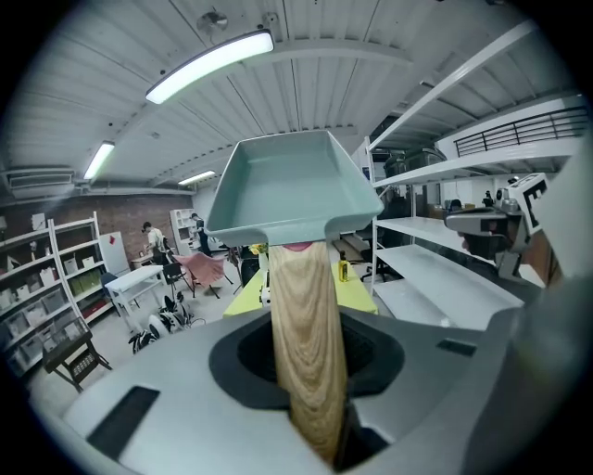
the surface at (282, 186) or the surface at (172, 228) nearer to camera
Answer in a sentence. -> It looks like the surface at (282, 186) is nearer.
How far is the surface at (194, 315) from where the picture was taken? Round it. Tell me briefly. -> 5 feet or so.
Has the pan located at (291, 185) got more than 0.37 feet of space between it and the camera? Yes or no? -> Yes
